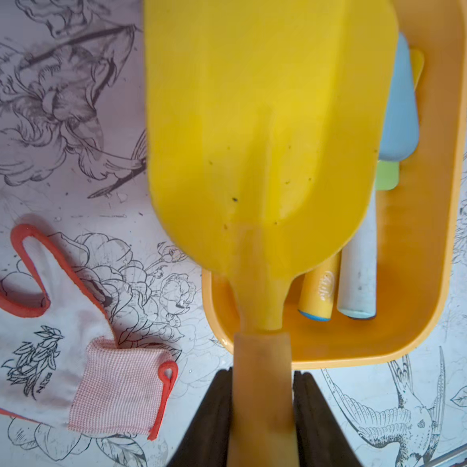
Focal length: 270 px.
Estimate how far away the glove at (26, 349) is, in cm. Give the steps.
True span ≈ 12.1 cm
Endpoints: (13, 414), (50, 242)
Apparent span = √((50 - 13)² + (414 - 242)²) = 176 px
Distance = focal length · true span / apparent span = 270 · 12.1 / 176 = 18.6 cm
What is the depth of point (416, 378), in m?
0.262
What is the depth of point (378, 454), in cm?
26.4
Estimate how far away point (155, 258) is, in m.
0.210
